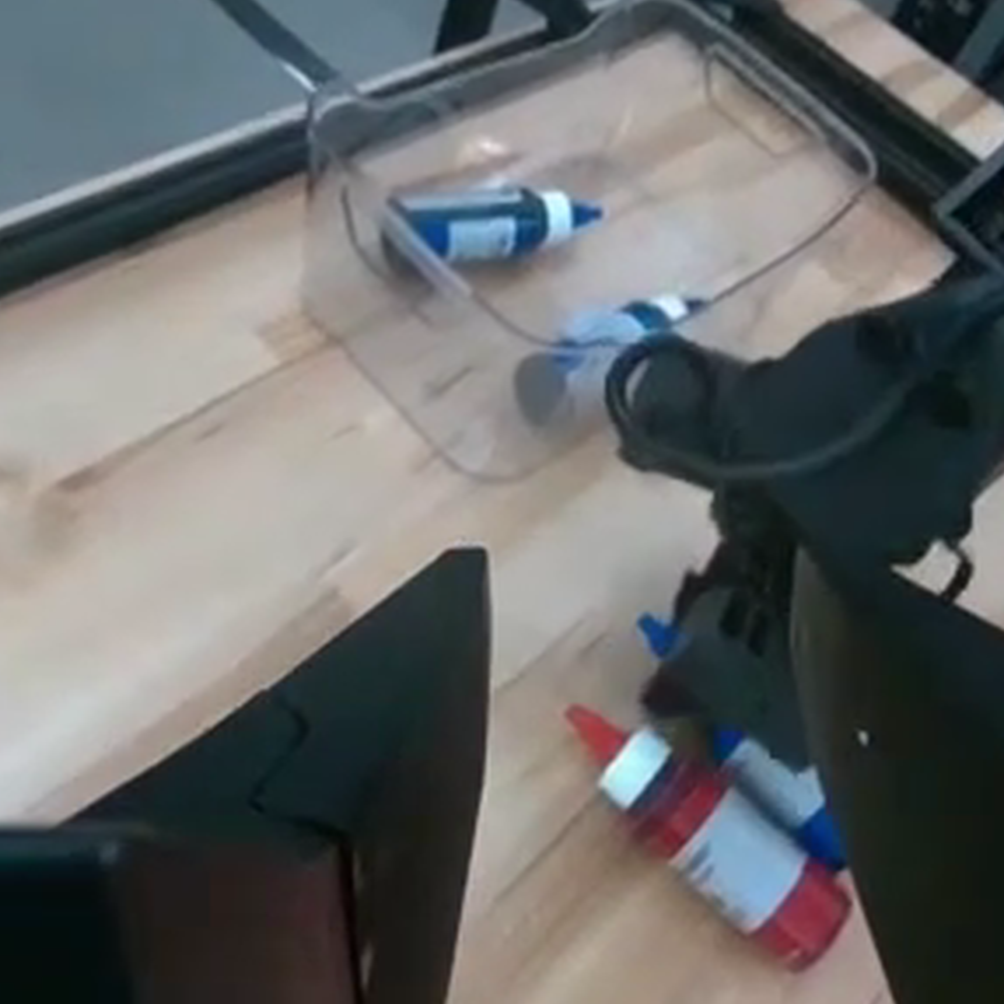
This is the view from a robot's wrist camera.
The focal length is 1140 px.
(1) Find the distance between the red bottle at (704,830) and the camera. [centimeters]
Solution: 40.6 centimeters
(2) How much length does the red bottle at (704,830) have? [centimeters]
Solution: 12.3 centimeters
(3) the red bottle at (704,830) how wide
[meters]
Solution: 0.033 meters
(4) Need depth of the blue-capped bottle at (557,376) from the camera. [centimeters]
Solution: 50.2 centimeters
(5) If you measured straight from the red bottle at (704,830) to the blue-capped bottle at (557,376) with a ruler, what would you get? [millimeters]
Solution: 198 millimeters
